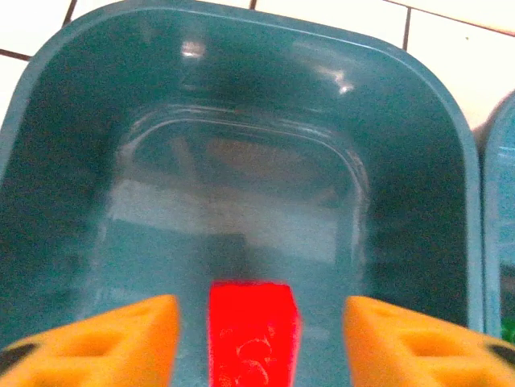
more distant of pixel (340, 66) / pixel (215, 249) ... pixel (215, 249)
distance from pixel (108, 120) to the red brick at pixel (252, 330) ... 110 mm
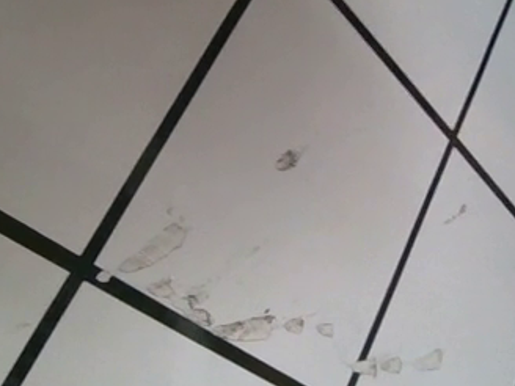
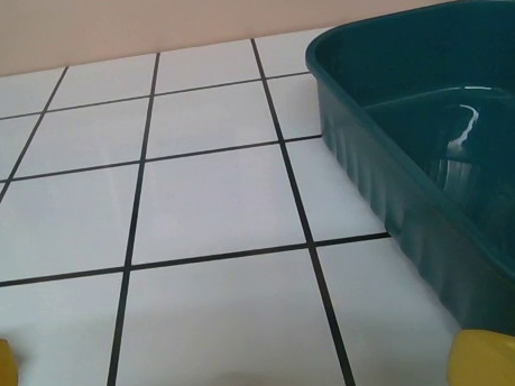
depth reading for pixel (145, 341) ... 200 mm
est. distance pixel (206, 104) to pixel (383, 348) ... 242 mm
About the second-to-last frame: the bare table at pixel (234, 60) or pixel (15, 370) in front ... pixel (15, 370)
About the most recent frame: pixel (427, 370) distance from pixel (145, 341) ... 121 mm
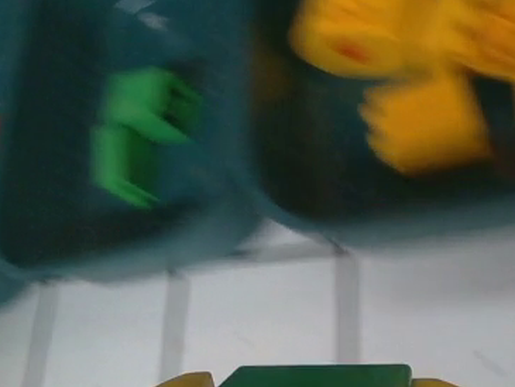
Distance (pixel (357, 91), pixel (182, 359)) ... 170 mm
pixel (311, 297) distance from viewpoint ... 274 mm
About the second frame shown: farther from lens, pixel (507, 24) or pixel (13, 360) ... pixel (507, 24)
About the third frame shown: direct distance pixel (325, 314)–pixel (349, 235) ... 53 mm
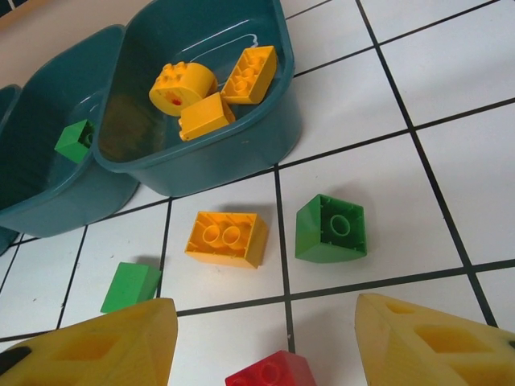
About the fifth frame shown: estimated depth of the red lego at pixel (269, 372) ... 142 mm
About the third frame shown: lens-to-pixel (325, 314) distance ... 206 mm
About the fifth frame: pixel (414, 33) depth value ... 261 mm
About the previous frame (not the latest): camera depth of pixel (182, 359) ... 296 mm
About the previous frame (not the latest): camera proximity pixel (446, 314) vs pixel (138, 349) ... pixel (446, 314)
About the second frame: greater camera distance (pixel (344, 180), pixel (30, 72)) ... pixel (344, 180)
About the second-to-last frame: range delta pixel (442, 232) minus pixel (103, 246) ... -127 mm
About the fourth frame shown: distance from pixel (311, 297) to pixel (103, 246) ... 142 mm
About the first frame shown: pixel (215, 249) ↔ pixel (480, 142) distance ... 124 mm
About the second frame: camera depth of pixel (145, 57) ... 141 mm
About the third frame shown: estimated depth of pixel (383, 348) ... 192 mm
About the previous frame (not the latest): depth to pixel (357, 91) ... 298 mm
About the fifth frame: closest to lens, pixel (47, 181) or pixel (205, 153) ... pixel (205, 153)
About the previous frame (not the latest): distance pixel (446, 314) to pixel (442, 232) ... 43 mm
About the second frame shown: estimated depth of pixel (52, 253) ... 133 mm
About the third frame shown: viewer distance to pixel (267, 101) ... 362 mm
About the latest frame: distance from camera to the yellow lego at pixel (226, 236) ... 211 mm
